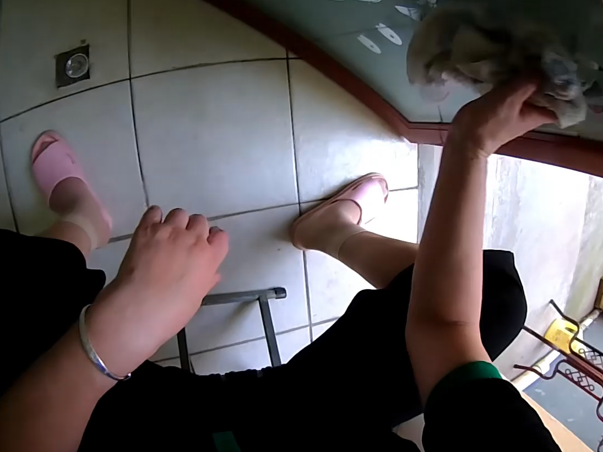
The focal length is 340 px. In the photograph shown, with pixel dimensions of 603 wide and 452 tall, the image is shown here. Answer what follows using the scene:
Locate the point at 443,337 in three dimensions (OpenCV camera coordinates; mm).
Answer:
(141, 108, 302)

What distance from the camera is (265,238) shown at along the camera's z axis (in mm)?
734

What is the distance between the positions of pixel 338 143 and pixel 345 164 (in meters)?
0.050

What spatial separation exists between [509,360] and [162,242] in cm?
159.3

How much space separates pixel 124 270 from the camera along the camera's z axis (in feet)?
0.718

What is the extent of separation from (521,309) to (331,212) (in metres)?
0.414

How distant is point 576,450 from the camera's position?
1.789 ft

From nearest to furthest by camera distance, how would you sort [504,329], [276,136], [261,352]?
1. [504,329]
2. [276,136]
3. [261,352]

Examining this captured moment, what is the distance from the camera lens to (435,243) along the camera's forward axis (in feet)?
1.137

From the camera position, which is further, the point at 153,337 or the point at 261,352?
the point at 261,352

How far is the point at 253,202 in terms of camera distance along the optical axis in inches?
27.45

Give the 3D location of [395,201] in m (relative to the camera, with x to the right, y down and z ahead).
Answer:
(0.219, -0.060, 0.774)

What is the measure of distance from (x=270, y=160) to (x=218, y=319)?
362 mm

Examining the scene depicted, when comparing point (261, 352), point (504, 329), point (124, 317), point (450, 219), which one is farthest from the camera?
point (261, 352)

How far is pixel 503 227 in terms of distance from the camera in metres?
0.997

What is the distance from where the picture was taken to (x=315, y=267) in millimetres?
787

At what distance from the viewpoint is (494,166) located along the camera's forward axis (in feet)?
2.961

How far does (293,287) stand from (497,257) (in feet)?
1.541

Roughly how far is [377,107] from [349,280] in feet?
1.367

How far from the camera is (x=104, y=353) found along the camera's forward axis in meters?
0.180

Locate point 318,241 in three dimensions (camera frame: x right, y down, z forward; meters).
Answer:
(0.033, 0.029, 0.649)

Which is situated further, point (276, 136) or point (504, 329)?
point (276, 136)
